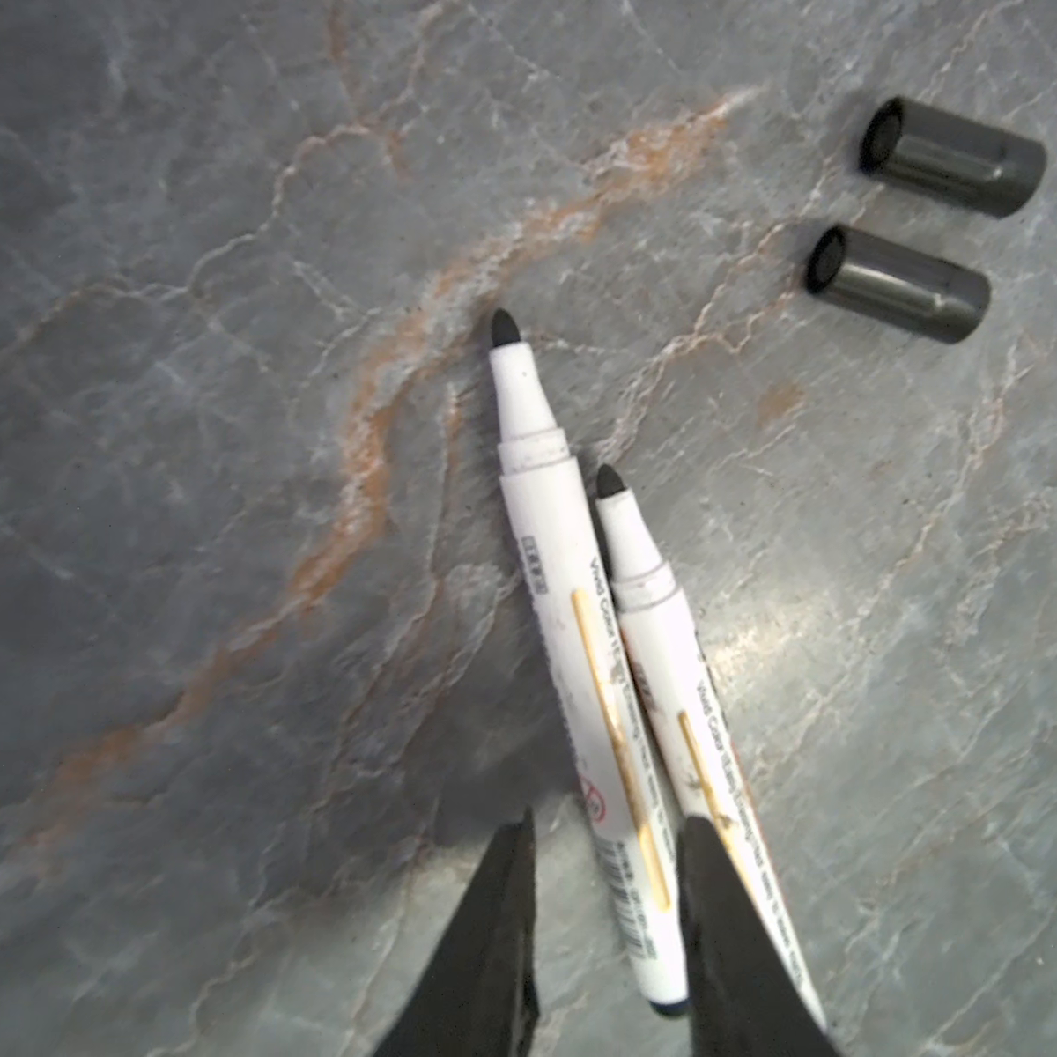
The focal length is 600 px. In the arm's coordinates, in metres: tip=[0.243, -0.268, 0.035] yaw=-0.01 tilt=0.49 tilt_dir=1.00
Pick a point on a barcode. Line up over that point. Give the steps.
Barcode: pixel (610, 856)
Where the gripper would land: (556, 790)
Offset right in the picture ≈ 0.008 m
Offset up in the picture ≈ -0.008 m
Picture right, in the arm's axes = (cos(yaw), sin(yaw)) = (cos(-0.01), sin(-0.01)) = (1.000, -0.010)
Picture up, in the arm's axes = (-sin(yaw), cos(yaw)) = (0.010, 1.000)
Move = offset right × picture right + offset up × picture up = 0.008 × (1.000, -0.010) + (-0.008) × (0.010, 1.000) = (0.008, -0.008) m
Goal = tip + move = (0.243, -0.268) + (0.008, -0.008) = (0.251, -0.276) m
Length of the move = √(0.008² + (-0.008)²) = 0.011 m
Lined up to begin with (within 0.02 m)? 0.011 < 0.02, so yes
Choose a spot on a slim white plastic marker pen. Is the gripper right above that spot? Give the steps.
Slim white plastic marker pen: pixel (540, 468)
Where the gripper would land: (556, 790)
Offset right in the picture ≈ -0.006 m
Offset up in the picture ≈ 0.058 m
Picture right, in the arm's axes = (cos(yaw), sin(yaw)) = (cos(-0.01), sin(-0.01)) = (1.000, -0.010)
Picture up, in the arm's axes = (-sin(yaw), cos(yaw)) = (0.010, 1.000)
Move = offset right × picture right + offset up × picture up = -0.006 × (1.000, -0.010) + 0.058 × (0.010, 1.000) = (-0.005, 0.058) m
Goal = tip + move = (0.243, -0.268) + (-0.005, 0.058) = (0.238, -0.210) m
Length of the move = √((-0.005)² + 0.058²) = 0.058 m
Lined up (within 0.02 m)? 0.058 ≥ 0.02, so no
